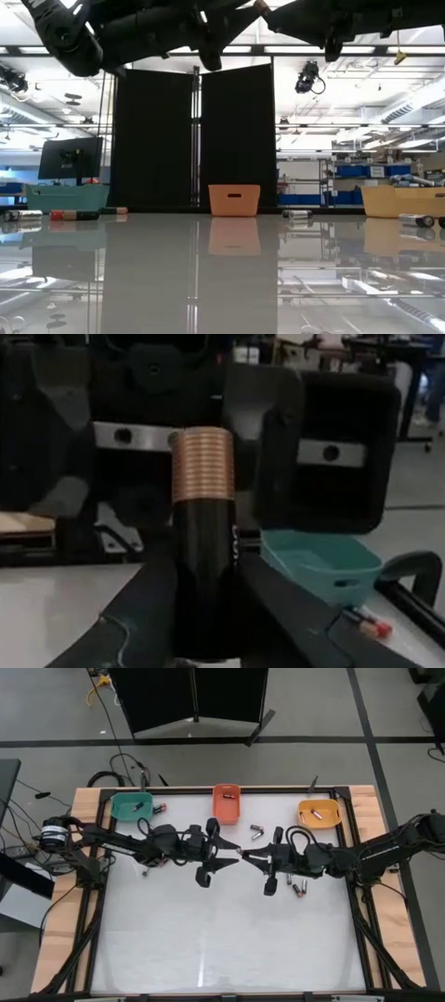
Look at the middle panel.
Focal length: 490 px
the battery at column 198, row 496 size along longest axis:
5cm
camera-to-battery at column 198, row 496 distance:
11cm
